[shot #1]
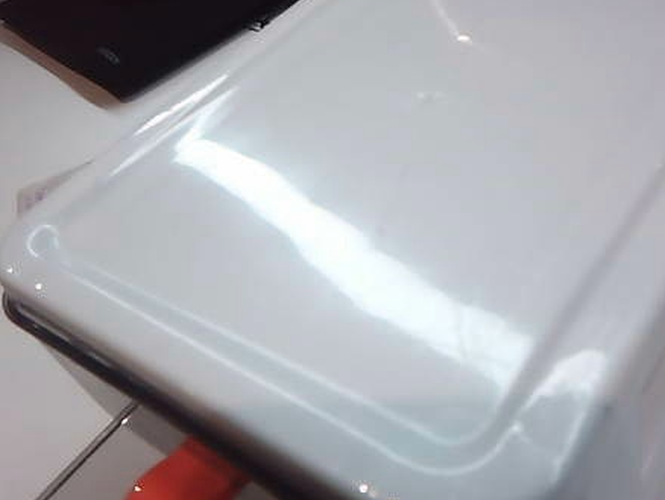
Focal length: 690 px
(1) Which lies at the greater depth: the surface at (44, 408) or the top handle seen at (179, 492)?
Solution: the surface at (44, 408)
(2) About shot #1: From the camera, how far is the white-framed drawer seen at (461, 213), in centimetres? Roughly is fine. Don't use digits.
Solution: twelve centimetres
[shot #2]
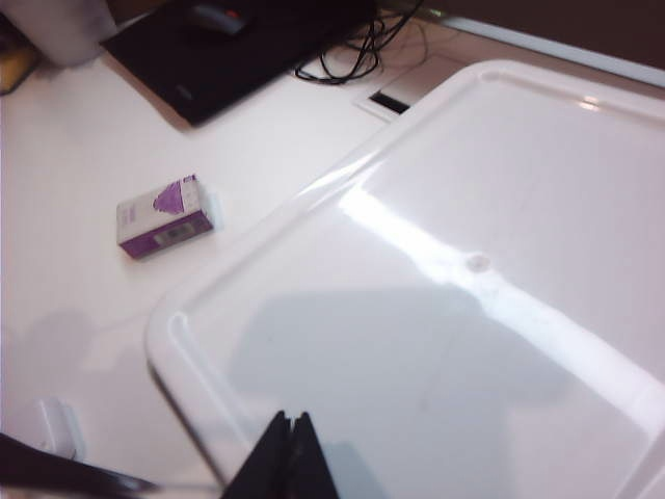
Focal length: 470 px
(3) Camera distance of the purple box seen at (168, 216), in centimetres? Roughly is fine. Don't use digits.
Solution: forty centimetres
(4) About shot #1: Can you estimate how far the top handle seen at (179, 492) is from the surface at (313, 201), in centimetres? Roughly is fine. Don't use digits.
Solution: six centimetres
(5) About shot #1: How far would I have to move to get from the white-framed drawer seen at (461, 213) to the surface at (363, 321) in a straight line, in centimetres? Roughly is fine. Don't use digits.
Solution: three centimetres
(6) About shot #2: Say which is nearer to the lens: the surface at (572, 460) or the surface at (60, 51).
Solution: the surface at (572, 460)
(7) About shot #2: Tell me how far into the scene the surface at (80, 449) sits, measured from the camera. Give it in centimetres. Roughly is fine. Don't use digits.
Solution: thirty-one centimetres
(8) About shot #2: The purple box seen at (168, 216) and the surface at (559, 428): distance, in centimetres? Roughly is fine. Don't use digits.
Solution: thirty-two centimetres
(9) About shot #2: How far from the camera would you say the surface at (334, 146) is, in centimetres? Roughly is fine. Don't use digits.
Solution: forty-five centimetres
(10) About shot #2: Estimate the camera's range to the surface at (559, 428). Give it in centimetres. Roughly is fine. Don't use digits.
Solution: twenty-one centimetres
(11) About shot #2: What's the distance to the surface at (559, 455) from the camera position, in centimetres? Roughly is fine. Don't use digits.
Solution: twenty-one centimetres
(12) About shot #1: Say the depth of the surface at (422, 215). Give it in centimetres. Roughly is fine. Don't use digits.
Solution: twelve centimetres
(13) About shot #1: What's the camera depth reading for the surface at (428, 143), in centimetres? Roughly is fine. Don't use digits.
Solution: fourteen centimetres
